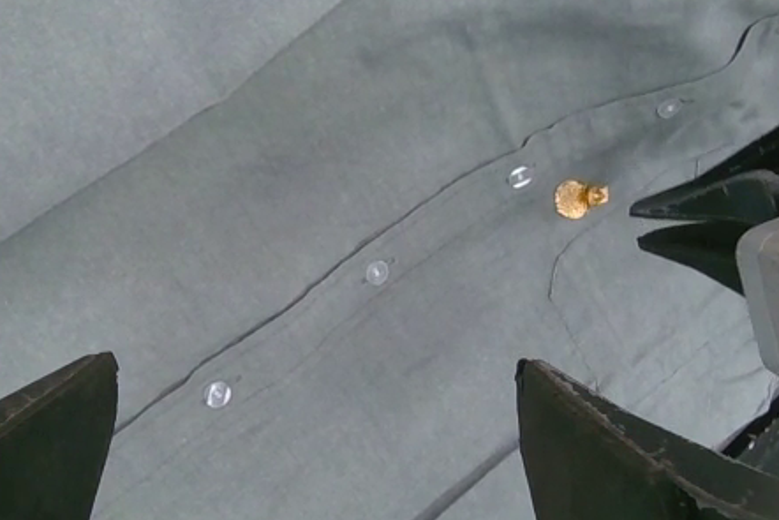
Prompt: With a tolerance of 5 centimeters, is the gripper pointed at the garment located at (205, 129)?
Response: no

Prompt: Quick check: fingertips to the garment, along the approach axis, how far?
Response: That'd be 14.7 centimeters.

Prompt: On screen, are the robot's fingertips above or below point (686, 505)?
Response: The robot's fingertips appear above point (686, 505) in the photo.

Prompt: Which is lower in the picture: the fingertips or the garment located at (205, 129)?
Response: The fingertips are lower in the picture.

